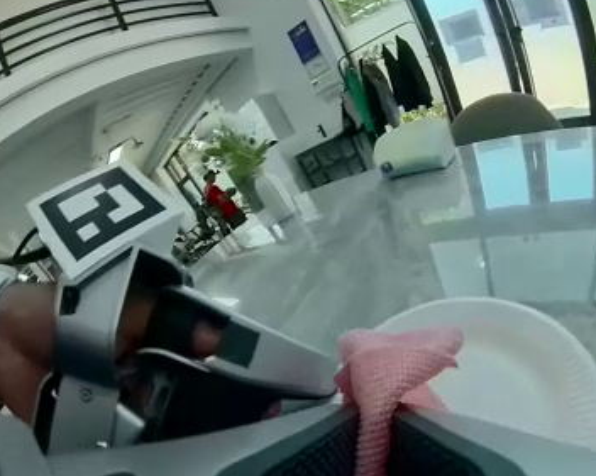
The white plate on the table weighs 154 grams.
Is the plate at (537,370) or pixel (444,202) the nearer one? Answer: The plate at (537,370)
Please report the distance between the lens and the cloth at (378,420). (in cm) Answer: 7.8 cm
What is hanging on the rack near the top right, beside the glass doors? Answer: Dark and green clothes
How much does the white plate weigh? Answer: The white plate weighs 154 grams.
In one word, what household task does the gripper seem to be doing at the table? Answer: Wiping
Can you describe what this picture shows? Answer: A gripper holds a pink cloth over a white plate on a shiny grey table, with a vase of flowers, a tissue box, a clothes rack and a person in red in the background.
